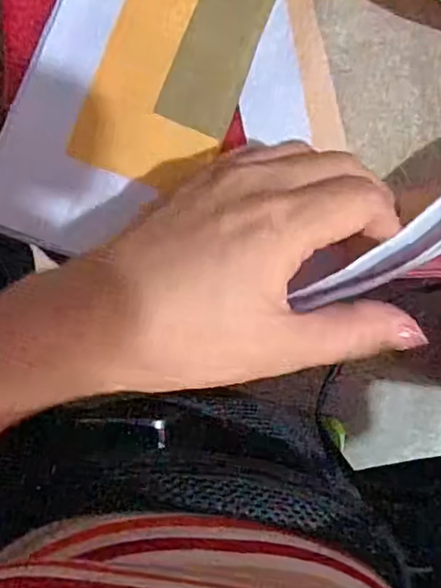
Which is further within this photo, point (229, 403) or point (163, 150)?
point (229, 403)

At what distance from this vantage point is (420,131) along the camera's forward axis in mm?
297

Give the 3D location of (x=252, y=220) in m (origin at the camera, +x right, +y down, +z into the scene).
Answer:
(0.011, -0.024, 0.205)

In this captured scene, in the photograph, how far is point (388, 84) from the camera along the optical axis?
0.987 ft

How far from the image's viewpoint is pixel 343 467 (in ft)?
1.369

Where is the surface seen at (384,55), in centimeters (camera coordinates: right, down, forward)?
(8.1, -11.7, 30.4)

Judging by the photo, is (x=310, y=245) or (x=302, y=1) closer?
(x=310, y=245)

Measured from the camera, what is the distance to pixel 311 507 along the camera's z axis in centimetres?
40.7

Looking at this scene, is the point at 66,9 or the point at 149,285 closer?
the point at 149,285

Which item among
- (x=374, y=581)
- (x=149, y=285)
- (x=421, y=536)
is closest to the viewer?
(x=149, y=285)

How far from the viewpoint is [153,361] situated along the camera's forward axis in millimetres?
207

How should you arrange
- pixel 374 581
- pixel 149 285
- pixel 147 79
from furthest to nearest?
pixel 147 79, pixel 374 581, pixel 149 285

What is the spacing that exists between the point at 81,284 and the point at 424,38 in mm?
212

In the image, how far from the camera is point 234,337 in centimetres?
21.4

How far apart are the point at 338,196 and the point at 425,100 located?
4.69 inches

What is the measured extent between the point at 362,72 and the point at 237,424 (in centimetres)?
23.9

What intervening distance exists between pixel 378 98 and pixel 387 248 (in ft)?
0.311

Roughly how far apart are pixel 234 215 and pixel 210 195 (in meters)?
0.015

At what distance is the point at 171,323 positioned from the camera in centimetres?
20.4

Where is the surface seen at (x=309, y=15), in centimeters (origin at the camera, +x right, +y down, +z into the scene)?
(4.4, -13.5, 30.5)

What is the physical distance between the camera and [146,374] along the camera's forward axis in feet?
0.688

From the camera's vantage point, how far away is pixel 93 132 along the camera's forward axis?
29.1cm

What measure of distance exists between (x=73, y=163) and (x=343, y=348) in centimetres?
15.1
